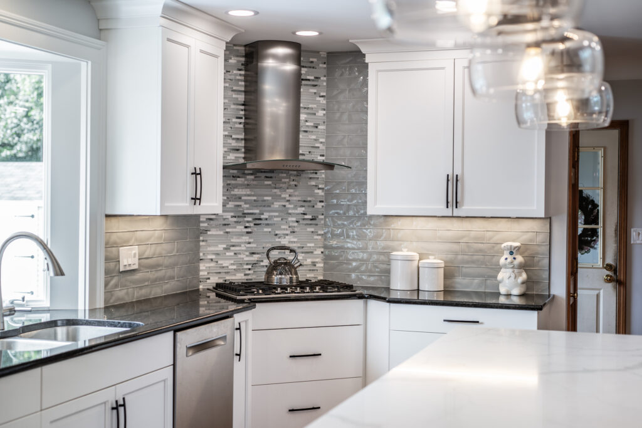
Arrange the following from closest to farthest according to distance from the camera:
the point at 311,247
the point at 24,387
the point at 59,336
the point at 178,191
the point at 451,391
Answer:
the point at 451,391 < the point at 24,387 < the point at 59,336 < the point at 178,191 < the point at 311,247

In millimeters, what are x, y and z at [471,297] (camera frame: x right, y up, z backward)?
(849, -472, -3625)

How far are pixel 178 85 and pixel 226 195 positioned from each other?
3.12ft

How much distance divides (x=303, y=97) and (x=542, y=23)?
3.24 meters

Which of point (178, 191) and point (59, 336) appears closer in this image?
point (59, 336)

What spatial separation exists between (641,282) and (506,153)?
7.17ft

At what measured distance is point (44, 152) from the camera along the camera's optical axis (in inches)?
120

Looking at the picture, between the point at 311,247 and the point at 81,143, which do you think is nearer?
the point at 81,143

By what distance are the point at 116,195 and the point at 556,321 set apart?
2.61 metres

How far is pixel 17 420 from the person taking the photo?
1949 millimetres

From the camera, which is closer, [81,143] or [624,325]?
[81,143]

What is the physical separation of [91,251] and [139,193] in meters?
0.36

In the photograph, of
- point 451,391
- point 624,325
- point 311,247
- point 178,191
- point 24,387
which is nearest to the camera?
point 451,391

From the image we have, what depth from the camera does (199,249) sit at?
396 cm

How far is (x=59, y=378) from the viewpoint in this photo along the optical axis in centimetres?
211

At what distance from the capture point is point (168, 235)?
12.1 ft

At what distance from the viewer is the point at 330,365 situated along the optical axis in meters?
3.63

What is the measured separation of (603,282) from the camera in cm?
520

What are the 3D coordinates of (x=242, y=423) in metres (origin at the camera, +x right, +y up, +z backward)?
(-0.41, -1.09, -3.33)

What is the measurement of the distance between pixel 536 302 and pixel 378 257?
3.53ft

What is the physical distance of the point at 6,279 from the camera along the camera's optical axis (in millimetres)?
2979

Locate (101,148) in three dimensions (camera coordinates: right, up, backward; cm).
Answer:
(-107, 32, -314)

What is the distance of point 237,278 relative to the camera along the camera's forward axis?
4035 mm
